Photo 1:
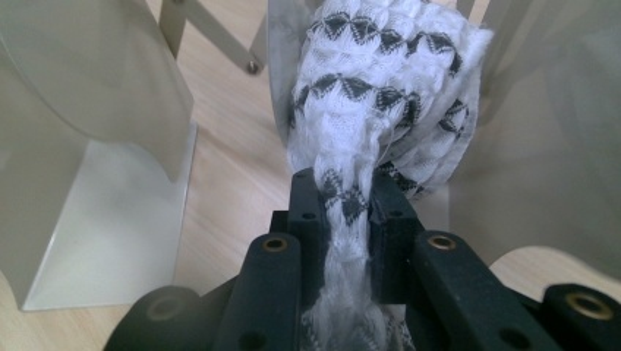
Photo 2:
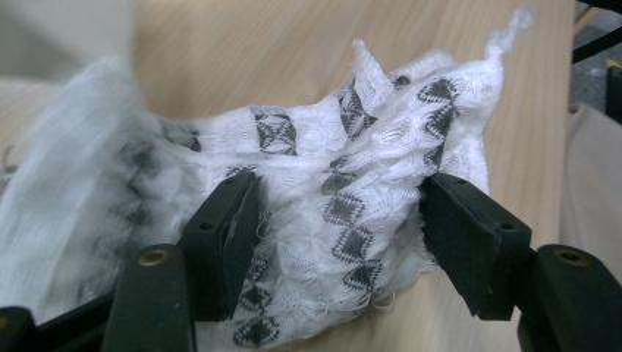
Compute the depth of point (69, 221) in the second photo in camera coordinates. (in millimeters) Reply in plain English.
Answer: I'd estimate 86 millimetres.
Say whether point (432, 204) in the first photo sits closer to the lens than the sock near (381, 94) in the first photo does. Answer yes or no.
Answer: no
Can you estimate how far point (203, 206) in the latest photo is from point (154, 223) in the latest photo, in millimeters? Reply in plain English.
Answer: Looks like 30 millimetres.
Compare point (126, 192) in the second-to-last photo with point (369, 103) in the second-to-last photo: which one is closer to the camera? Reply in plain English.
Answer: I'd say point (369, 103) in the second-to-last photo.
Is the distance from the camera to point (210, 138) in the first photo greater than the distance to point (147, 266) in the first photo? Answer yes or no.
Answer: yes
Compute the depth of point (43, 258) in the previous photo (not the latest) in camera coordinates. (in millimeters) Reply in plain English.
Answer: That's 196 millimetres.
